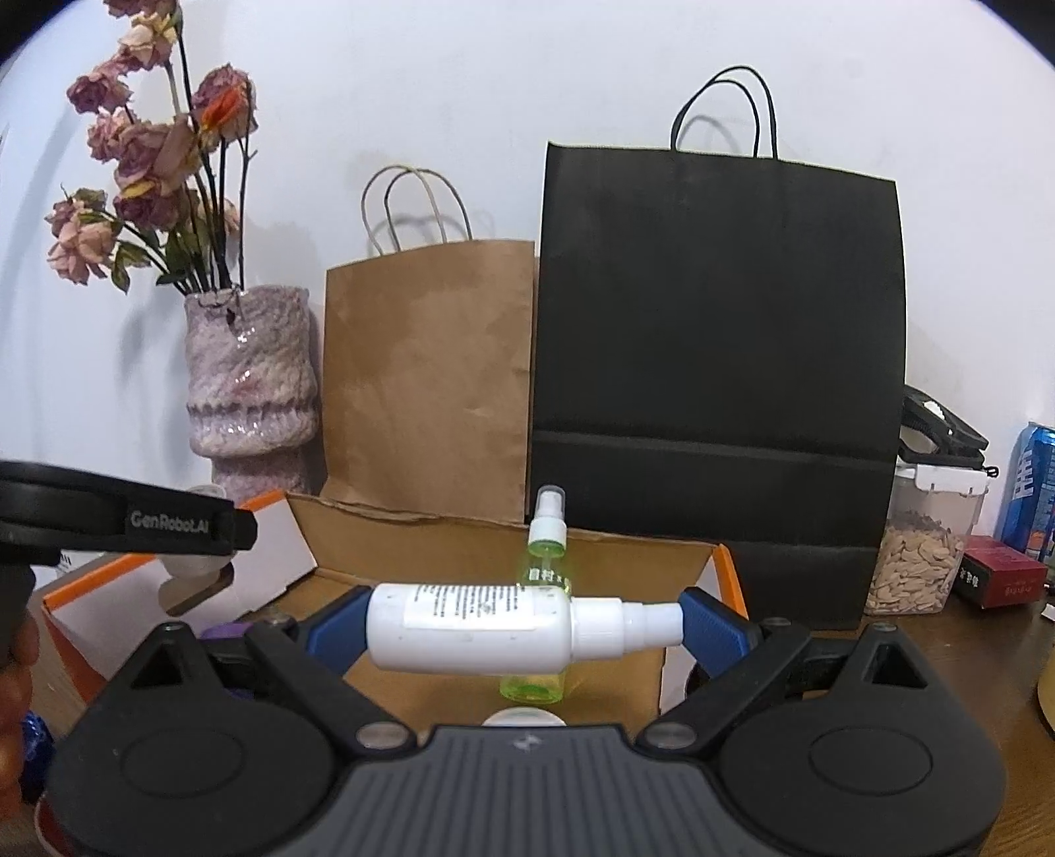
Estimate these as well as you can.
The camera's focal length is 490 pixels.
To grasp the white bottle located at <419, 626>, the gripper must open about 0.9 inches.
